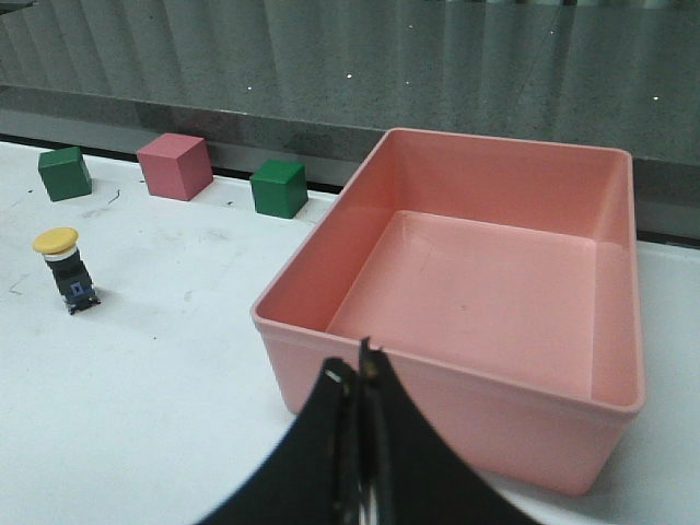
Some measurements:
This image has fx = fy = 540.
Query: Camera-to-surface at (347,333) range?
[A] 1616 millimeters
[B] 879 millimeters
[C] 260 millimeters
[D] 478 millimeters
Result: D
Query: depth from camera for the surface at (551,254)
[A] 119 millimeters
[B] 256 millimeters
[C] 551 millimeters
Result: C
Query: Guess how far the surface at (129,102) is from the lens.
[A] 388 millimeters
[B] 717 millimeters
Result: B
